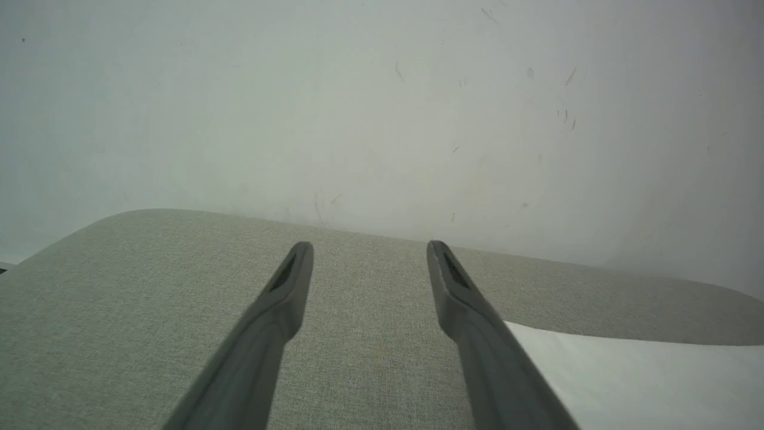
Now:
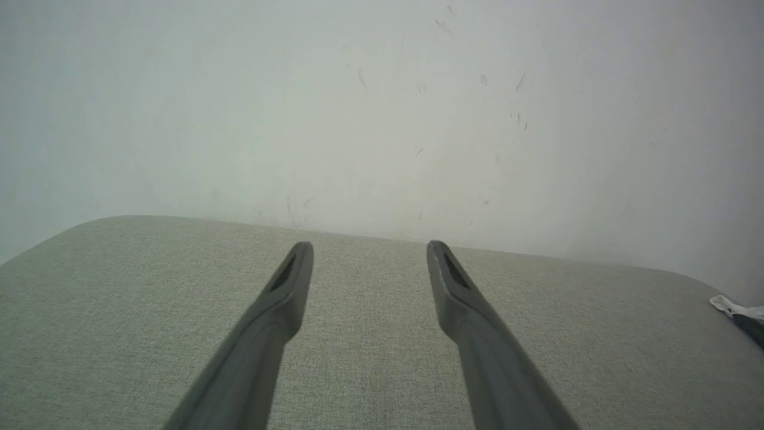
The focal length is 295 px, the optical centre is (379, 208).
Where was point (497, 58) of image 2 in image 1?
[545, 52]
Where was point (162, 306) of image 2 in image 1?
[192, 310]
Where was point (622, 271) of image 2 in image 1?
[677, 287]
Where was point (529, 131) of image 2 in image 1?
[575, 131]
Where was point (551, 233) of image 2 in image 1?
[592, 241]
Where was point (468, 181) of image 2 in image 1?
[506, 183]
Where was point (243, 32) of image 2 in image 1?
[277, 22]
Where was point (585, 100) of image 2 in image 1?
[640, 98]
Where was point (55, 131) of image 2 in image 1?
[86, 122]
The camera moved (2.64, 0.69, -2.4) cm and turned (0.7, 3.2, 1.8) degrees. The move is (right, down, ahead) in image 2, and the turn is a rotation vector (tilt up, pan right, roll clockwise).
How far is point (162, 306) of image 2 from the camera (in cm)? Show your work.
Match in image 1: (192, 310)
Lens distortion: small
With the camera's turn undone = (192, 310) rotated by (-0.7, -3.2, -1.8) degrees = (171, 324)
Shift in y = 324 - 306 = 18 px
Pixels from centre = 324 - 208 = 116 px
Depth = (focal length * move down - pixels from centre * move ahead) / shift = (295 * 0.69 - 116 * (-2.4)) / 18 = (203.55 - (-278.4)) / 18 = 481.95 / 18 = 26.8 cm
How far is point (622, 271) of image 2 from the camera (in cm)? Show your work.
Match in image 1: (677, 287)
Lens distortion: too large to triangulate
Estimated depth ≈ 43.6 cm
